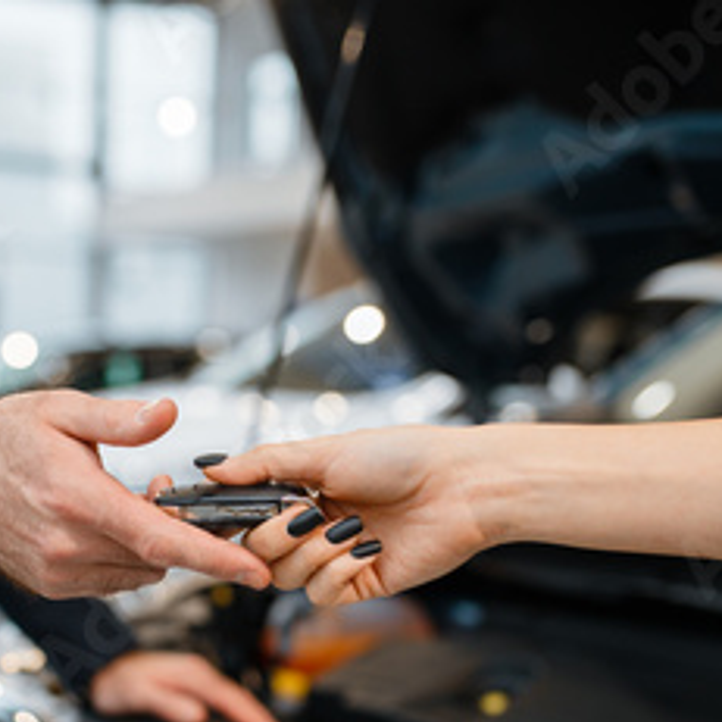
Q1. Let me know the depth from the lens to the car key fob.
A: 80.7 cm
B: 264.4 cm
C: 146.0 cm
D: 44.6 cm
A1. A

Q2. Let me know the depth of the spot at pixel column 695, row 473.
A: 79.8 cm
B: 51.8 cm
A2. A

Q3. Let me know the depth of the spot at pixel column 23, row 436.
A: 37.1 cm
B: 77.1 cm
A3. B

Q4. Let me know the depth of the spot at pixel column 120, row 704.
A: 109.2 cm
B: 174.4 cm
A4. A

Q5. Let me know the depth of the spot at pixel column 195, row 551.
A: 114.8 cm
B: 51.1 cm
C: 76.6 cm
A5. C

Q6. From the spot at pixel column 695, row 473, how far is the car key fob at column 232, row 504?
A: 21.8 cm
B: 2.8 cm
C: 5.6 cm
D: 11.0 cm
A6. A

